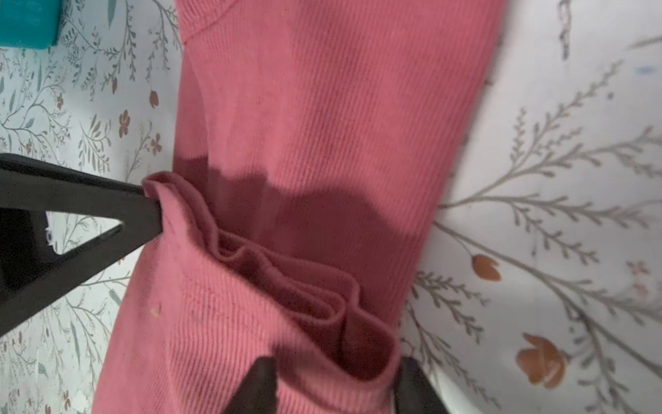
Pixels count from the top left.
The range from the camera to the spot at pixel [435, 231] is 10 centimetres.
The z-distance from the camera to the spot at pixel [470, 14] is 9 centimetres.
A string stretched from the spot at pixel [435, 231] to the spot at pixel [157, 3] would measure 21 centimetres.
